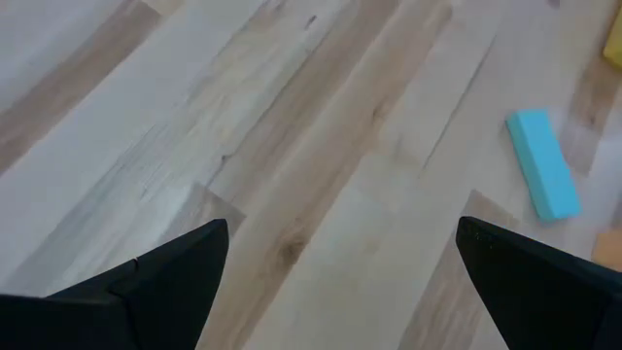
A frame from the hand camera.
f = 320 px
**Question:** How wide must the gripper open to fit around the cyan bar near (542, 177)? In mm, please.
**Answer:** ~34 millimeters

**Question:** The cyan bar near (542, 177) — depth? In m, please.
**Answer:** ~0.247 meters

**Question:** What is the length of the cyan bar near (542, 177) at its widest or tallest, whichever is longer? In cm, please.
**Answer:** ~9.1 centimeters

